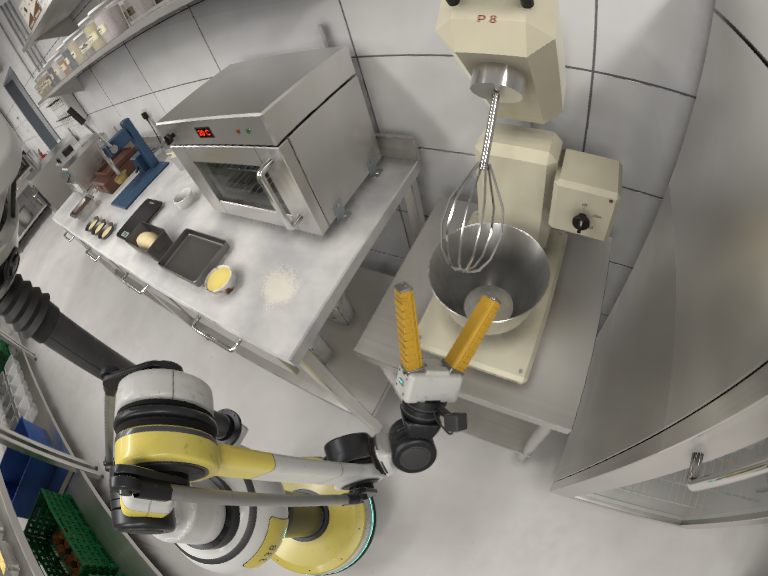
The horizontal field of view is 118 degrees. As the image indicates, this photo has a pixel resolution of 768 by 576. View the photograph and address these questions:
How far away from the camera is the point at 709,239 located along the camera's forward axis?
40.7 cm

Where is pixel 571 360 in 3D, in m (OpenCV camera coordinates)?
(0.420, 0.163, 0.750)

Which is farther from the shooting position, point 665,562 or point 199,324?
point 199,324

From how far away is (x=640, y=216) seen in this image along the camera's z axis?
0.83 m

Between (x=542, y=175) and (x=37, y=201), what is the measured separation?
22.965ft

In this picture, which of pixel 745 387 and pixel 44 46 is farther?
pixel 44 46

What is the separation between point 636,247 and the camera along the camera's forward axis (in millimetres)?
918

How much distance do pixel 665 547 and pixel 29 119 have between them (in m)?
6.59

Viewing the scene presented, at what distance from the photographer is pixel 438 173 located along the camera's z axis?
109.9 cm

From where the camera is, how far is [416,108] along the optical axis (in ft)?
3.05

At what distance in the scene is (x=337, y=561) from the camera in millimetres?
1003

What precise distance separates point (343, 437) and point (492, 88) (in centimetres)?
56.9

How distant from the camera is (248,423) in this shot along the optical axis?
1652mm

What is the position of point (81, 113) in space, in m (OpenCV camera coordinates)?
(-2.168, -1.251, 1.828)

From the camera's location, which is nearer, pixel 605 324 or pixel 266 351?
pixel 266 351

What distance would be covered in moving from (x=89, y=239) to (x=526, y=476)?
2206 mm

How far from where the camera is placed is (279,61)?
844mm

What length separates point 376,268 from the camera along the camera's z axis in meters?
1.79

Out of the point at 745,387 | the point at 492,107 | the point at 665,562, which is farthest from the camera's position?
the point at 665,562

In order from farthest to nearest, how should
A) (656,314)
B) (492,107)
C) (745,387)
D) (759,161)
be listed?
(656,314) > (492,107) > (759,161) > (745,387)

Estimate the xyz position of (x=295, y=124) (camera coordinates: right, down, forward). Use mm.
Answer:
(-193, -356, 740)

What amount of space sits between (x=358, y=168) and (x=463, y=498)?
1248 mm

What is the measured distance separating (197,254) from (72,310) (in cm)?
276.7
